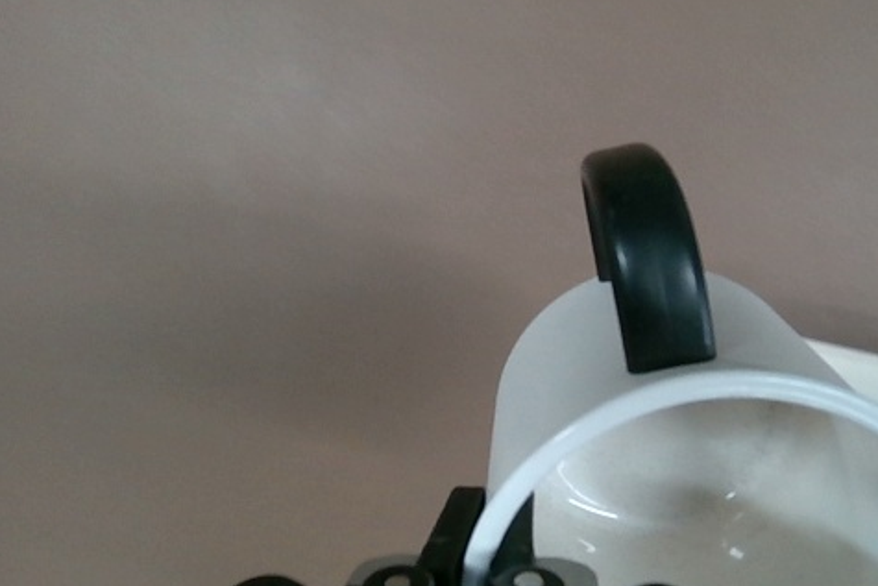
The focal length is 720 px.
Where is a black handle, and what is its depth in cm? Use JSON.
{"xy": [638, 215], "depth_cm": 12.6}
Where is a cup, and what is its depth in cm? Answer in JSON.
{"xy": [692, 451], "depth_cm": 20.8}
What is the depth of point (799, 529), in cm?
18.3
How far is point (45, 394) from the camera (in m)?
0.441
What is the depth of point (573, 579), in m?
0.128
